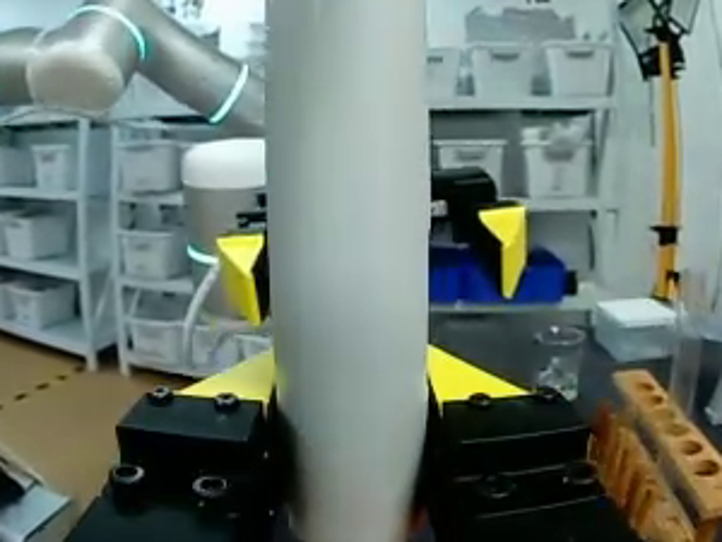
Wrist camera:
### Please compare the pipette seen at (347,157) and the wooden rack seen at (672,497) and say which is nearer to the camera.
pipette

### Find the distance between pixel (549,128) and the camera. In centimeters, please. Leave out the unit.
186.4

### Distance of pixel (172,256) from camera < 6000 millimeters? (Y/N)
Y

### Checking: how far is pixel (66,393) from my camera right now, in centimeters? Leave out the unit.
215.3

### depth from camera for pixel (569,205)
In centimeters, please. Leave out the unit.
194.2

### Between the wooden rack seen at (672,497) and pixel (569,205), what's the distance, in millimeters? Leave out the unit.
1772

